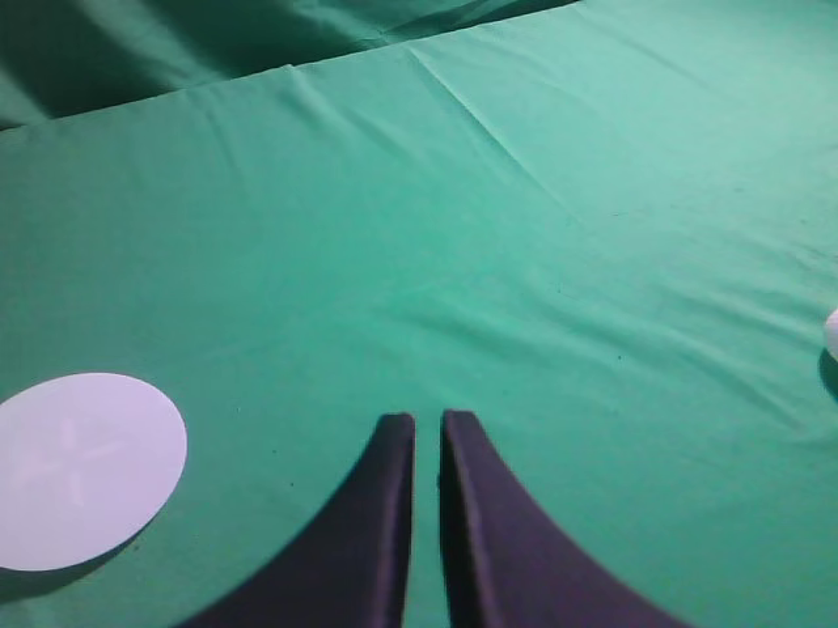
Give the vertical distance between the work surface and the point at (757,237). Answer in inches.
0.0 inches
